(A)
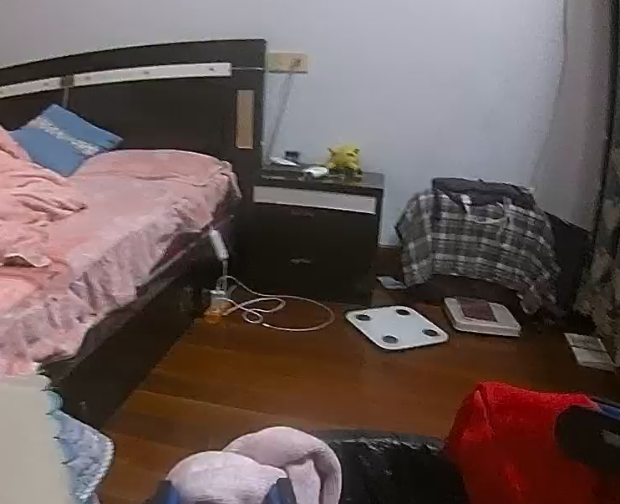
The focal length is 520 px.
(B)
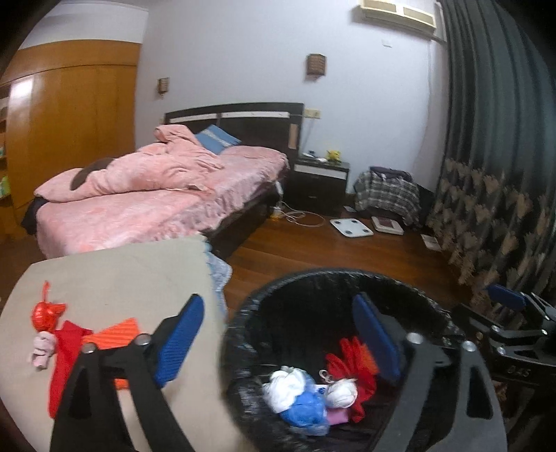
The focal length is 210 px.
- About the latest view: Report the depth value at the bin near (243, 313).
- I'd say 0.27 meters.
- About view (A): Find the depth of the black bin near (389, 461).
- That's 0.39 meters.
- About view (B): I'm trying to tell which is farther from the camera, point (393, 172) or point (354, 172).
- Point (354, 172) is farther.
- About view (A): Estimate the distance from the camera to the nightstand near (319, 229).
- I'd estimate 1.92 meters.
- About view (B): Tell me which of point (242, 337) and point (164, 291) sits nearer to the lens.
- Point (242, 337) is in front.
